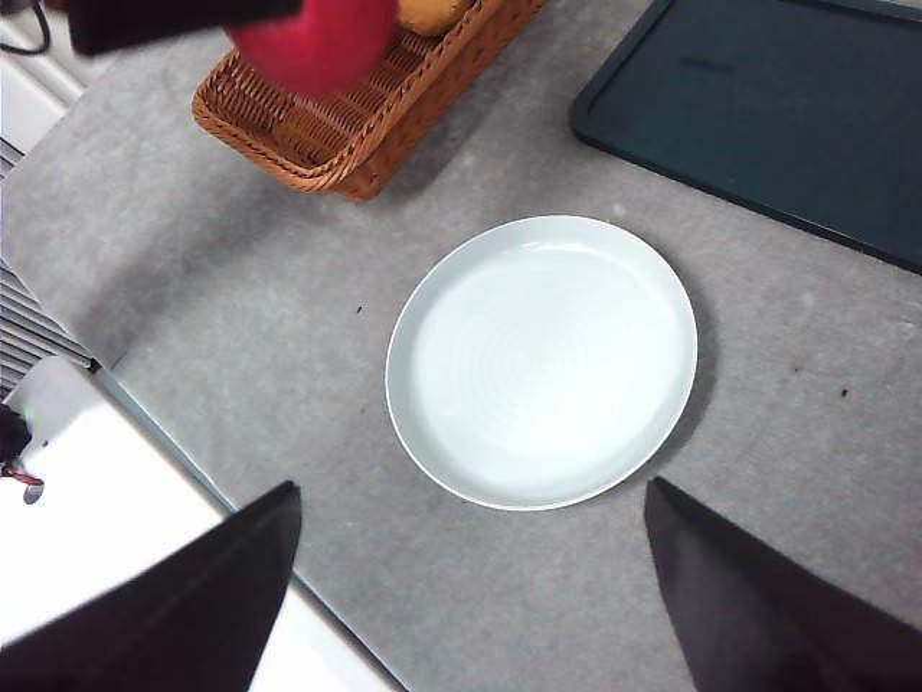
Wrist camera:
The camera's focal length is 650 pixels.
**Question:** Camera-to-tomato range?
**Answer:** ~254 millimetres

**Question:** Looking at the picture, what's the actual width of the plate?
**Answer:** ~185 millimetres

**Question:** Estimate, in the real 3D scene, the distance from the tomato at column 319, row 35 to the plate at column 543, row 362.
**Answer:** ~214 millimetres

